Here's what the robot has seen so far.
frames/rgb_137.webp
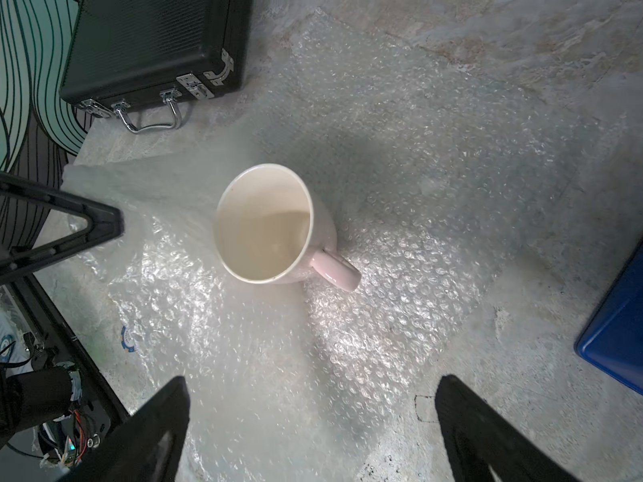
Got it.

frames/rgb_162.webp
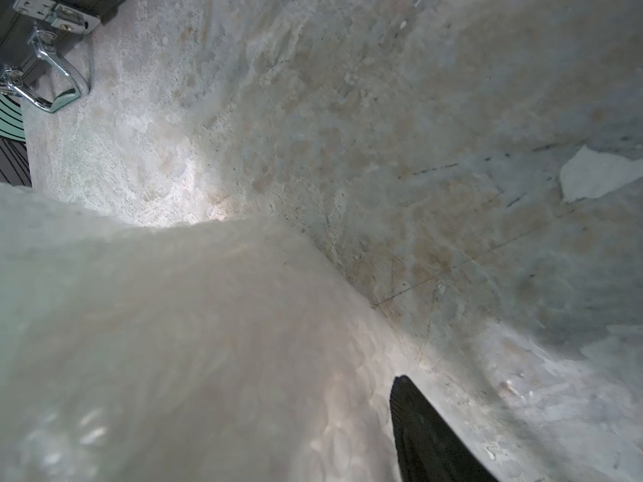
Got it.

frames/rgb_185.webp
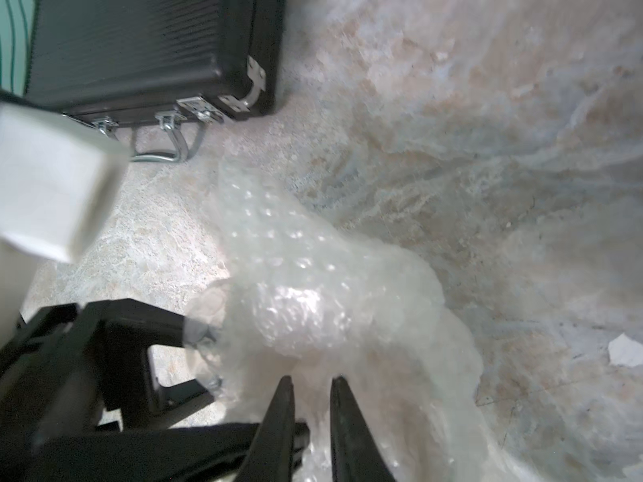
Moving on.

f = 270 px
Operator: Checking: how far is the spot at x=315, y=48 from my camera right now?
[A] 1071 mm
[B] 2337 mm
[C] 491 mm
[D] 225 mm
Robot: [D]
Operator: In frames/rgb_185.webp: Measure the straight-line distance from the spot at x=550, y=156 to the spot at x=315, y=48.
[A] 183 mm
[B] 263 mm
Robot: [A]
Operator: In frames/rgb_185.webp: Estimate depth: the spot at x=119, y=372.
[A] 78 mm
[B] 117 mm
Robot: [B]
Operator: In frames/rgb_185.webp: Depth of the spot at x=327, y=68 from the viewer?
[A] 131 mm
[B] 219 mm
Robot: [B]
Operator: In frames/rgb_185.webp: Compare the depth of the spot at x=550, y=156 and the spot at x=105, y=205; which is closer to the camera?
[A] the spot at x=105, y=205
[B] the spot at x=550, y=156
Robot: [A]
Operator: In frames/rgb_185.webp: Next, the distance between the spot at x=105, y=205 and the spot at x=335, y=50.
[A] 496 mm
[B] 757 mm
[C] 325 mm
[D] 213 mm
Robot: [D]
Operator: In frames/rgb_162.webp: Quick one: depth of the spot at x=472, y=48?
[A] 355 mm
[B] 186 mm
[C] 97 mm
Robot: [C]
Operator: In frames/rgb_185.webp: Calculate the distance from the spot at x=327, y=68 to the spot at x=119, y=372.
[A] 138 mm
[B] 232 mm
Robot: [B]
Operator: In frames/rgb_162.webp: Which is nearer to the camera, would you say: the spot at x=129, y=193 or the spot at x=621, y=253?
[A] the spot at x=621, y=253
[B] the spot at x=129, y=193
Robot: [A]
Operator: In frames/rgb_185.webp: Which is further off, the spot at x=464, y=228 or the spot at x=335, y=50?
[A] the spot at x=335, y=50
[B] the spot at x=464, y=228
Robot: [A]
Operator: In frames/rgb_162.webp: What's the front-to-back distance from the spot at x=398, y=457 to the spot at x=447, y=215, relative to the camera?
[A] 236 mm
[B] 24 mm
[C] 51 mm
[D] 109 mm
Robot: [B]
